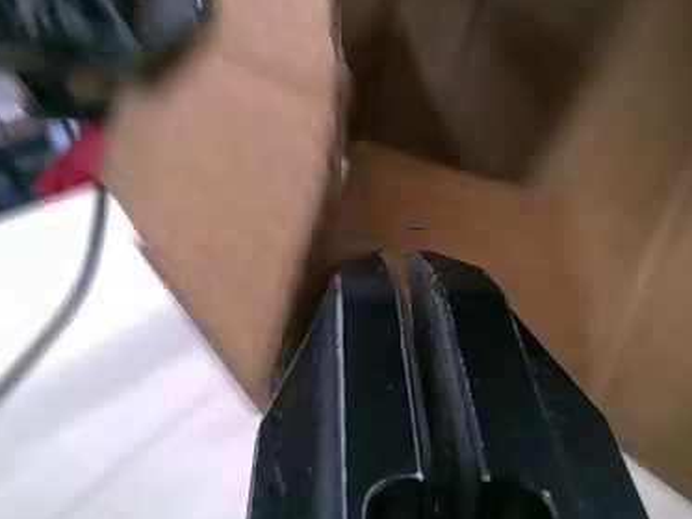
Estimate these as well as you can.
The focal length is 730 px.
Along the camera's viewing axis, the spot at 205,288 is 101 millimetres out.
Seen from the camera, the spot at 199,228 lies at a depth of 103 millimetres.
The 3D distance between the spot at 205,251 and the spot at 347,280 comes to 31 millimetres.
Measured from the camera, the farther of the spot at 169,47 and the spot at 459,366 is the spot at 169,47.
